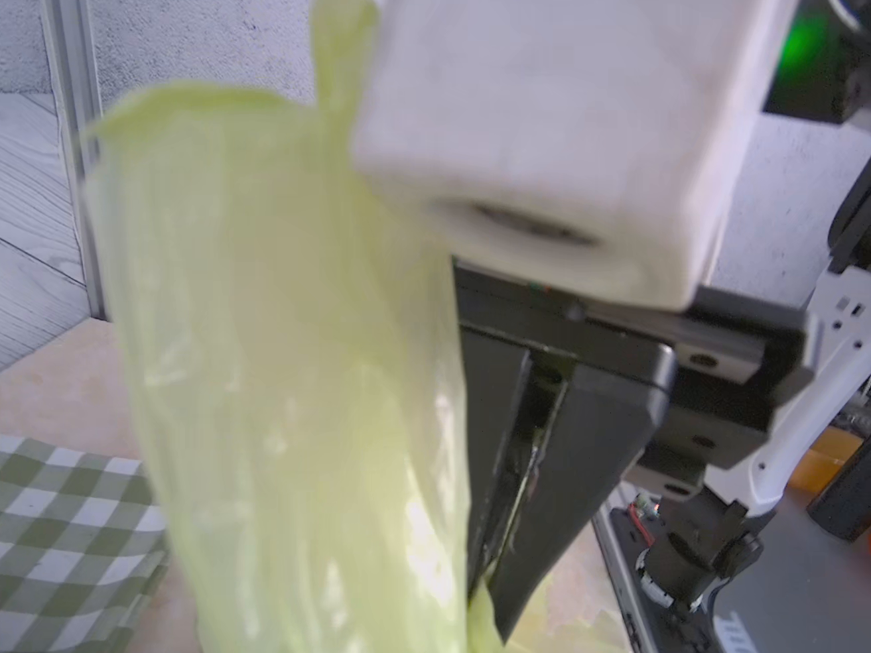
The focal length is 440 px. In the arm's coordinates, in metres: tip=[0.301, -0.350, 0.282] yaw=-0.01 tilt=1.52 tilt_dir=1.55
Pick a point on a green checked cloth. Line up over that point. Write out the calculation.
Green checked cloth: at (44, 506)
Spot straight below the gripper: below the picture
Gap right in the picture ≈ -0.273 m
Gap up in the picture ≈ 0.208 m
Picture right, in the arm's axes = (cos(yaw), sin(yaw)) = (cos(-0.01), sin(-0.01)) = (1.000, -0.010)
Picture up, in the arm's axes = (-sin(yaw), cos(yaw)) = (0.010, 1.000)
Move = gap right × picture right + gap up × picture up = -0.273 × (1.000, -0.010) + 0.208 × (0.010, 1.000) = (-0.271, 0.211) m
New position = tip + move = (0.301, -0.350) + (-0.271, 0.211) = (0.030, -0.139) m
Distance to move = √((-0.271)² + 0.211²) = 0.343 m
Lined up already (within 0.02 m)? 0.343 ≥ 0.02, so no
